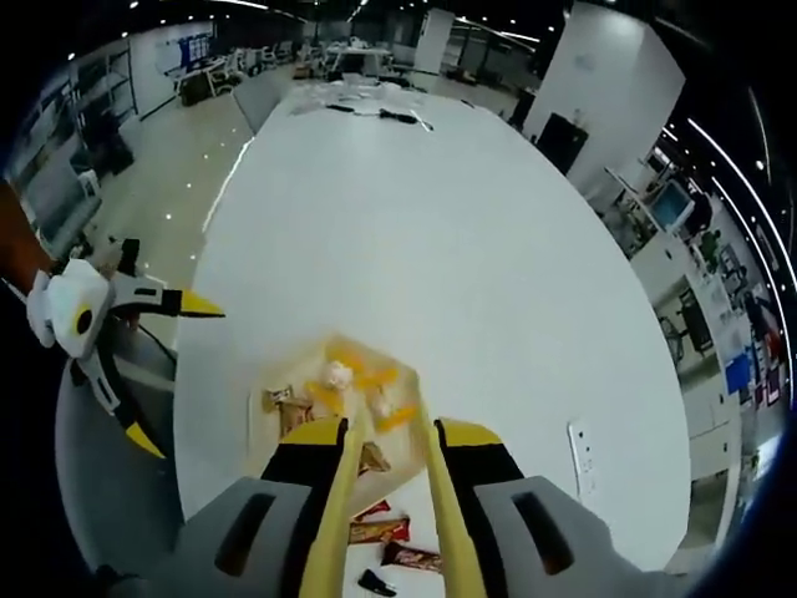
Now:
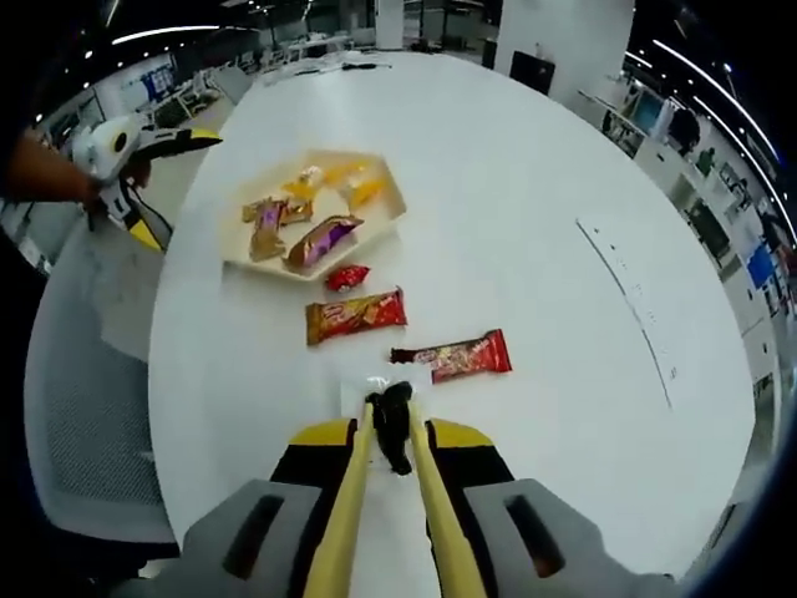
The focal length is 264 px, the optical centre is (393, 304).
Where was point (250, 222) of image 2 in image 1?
[272, 414]
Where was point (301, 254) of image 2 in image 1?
hidden
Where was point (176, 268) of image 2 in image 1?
[191, 426]
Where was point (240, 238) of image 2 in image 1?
[264, 436]
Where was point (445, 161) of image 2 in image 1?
[472, 354]
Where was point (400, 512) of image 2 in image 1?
out of view
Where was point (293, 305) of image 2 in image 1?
hidden
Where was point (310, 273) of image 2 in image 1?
hidden
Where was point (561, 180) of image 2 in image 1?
[572, 368]
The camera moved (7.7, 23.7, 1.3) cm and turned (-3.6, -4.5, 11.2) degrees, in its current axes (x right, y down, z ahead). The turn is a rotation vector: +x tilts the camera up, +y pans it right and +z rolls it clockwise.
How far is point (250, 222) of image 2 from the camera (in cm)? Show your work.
In image 1: (272, 414)
Lens distortion: too large to triangulate
Depth ~ 27.7 cm
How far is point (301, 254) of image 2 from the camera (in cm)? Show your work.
In image 1: hidden, so can't triangulate
Depth ~ 23.1 cm
